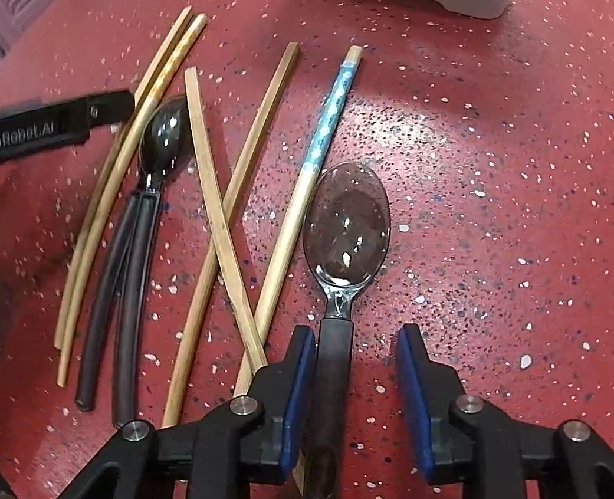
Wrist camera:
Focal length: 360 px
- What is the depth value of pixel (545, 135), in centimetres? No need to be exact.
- 14 cm
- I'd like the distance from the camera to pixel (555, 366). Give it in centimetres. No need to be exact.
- 11 cm
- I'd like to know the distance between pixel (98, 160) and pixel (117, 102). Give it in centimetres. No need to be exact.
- 4 cm
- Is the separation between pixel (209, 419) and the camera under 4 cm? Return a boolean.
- false
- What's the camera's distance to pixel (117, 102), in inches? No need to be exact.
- 6 in
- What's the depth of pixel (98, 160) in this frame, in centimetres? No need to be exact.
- 18 cm
